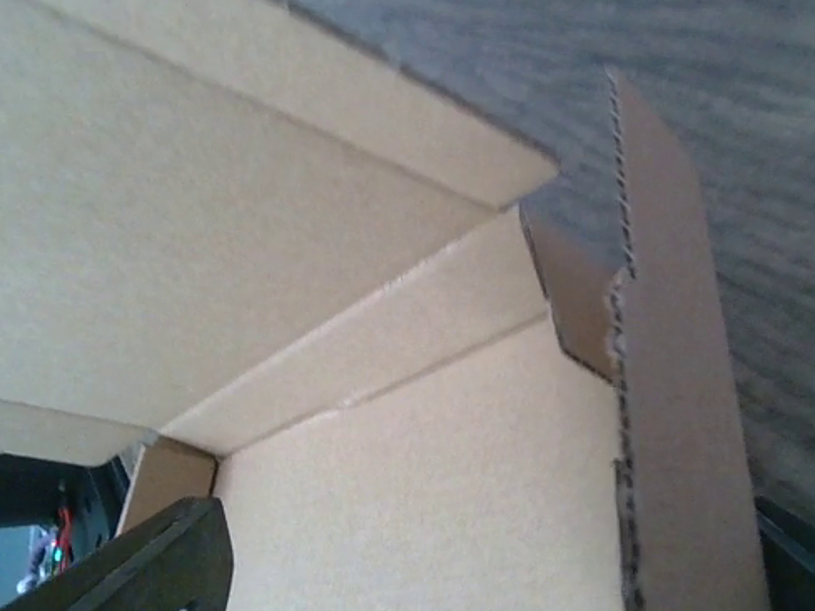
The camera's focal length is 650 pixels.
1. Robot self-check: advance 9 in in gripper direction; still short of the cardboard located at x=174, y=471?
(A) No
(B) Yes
A
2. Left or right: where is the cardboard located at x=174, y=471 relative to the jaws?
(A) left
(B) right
A
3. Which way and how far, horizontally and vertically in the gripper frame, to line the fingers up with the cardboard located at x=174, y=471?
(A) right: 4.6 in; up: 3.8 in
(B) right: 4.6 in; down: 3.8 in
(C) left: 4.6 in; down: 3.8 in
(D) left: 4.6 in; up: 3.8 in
C
